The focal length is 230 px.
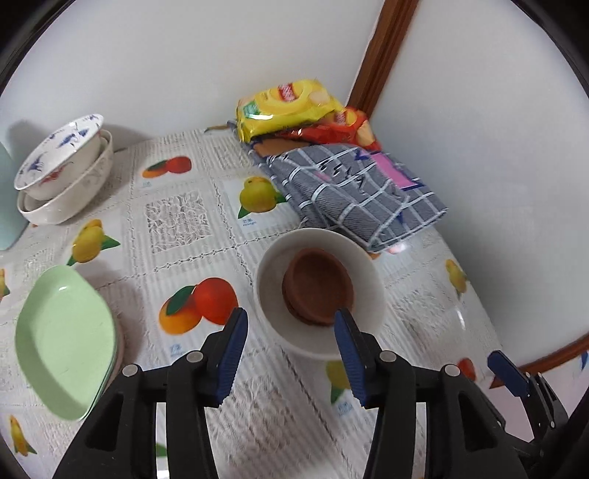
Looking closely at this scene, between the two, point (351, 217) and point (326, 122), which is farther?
point (326, 122)

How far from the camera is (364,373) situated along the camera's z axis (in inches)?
2.74

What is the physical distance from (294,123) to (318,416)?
414 millimetres

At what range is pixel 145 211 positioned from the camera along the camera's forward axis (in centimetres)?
25.1

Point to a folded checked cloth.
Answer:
[353,192]

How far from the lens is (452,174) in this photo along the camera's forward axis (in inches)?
15.34

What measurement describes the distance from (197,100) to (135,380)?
47.1 cm

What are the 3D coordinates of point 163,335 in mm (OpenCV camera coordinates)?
(-124, 76, 187)

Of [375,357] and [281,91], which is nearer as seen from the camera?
[375,357]

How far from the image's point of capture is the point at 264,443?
0.154 m

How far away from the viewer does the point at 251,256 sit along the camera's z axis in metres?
0.255

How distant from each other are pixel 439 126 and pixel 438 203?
0.711 feet

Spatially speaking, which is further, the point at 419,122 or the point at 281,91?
the point at 419,122

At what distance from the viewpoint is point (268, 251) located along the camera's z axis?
0.632 ft

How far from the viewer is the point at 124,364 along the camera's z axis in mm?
159

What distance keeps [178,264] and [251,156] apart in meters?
0.223

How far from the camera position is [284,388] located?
189 mm

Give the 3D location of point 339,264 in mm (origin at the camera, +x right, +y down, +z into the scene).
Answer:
(48, 8, 218)
